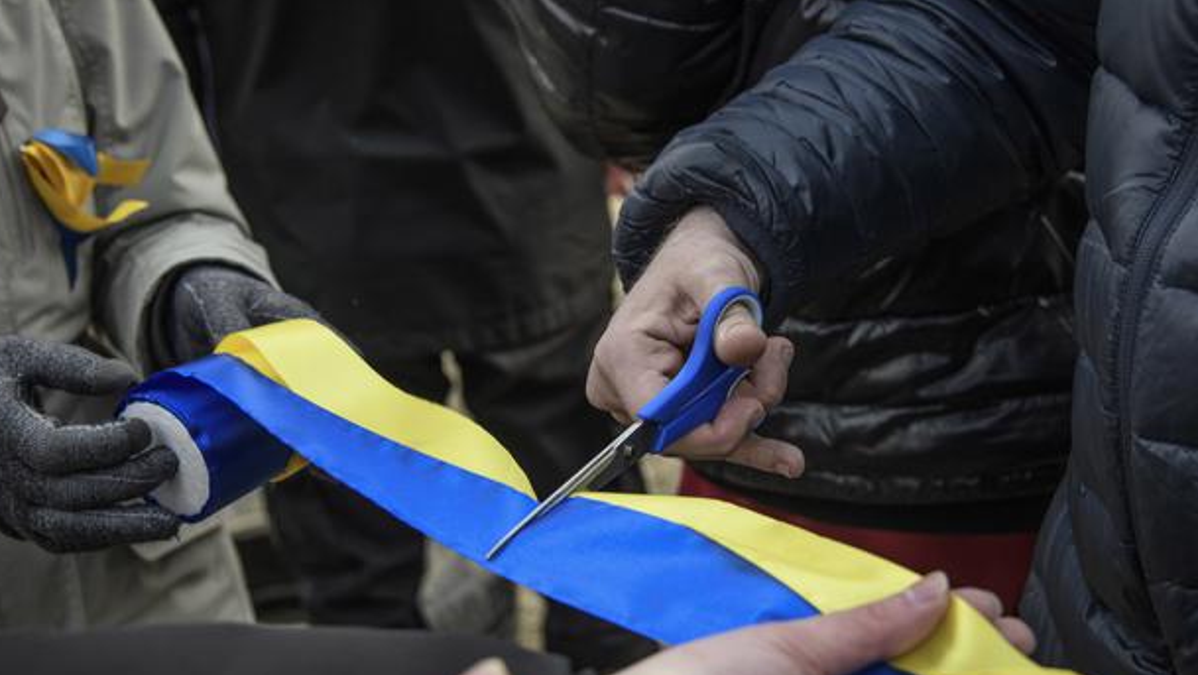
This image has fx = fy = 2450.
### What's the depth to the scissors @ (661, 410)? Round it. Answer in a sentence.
From where the picture was taken, the scissors @ (661, 410) are about 1.2 m away.

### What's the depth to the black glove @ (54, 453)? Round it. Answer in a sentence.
From where the picture was taken, the black glove @ (54, 453) is about 1.2 m away.

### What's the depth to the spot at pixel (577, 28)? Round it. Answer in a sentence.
From where the picture was taken, the spot at pixel (577, 28) is about 1.6 m away.

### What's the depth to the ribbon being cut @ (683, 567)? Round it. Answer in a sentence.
From where the picture was taken, the ribbon being cut @ (683, 567) is about 1.1 m away.

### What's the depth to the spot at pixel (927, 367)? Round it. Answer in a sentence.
From where the picture was taken, the spot at pixel (927, 367) is about 1.5 m away.

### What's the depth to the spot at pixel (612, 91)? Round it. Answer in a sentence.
From where the picture was taken, the spot at pixel (612, 91) is about 1.6 m away.

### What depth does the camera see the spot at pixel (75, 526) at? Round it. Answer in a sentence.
The camera depth at the spot at pixel (75, 526) is 1.2 m.

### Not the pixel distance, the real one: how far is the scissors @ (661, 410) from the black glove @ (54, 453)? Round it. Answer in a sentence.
distance from the scissors @ (661, 410) to the black glove @ (54, 453) is roughly 0.3 m

